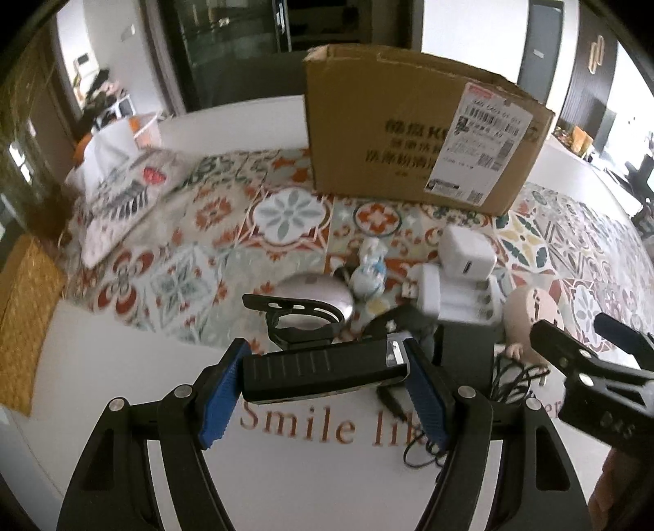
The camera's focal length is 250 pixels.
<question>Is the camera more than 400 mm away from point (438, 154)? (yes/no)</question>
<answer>No</answer>
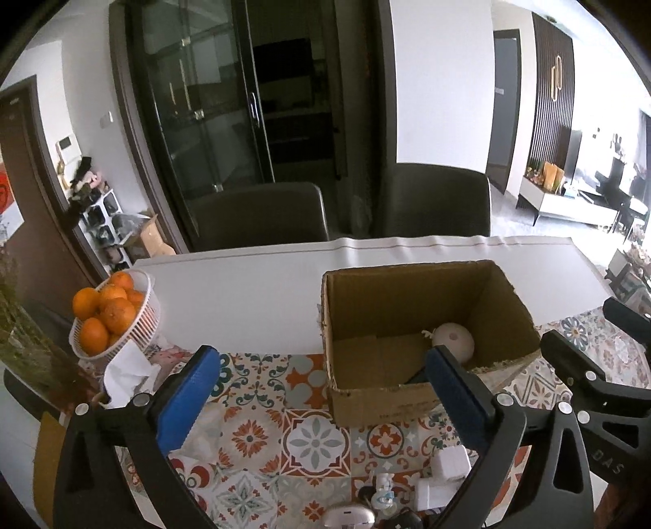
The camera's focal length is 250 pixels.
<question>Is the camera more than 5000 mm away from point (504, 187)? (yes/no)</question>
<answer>No</answer>
